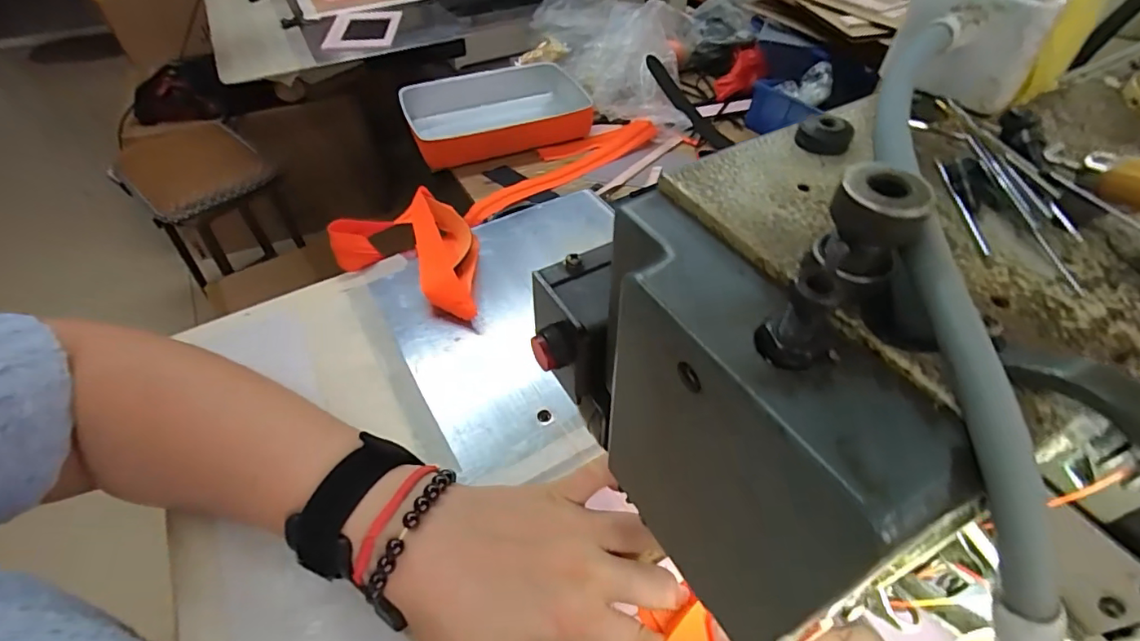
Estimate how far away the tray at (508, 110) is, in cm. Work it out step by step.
Edges: (411, 133), (589, 95)
Physical span ≈ 28.4 cm
Span in pixels = sqrt((589 - 411)^2 + (133 - 95)^2) = 182 px
Focal length ≈ 520 px
Depth = focal length * physical span / span in pixels = 520 * 28.4 / 182 = 81.1 cm
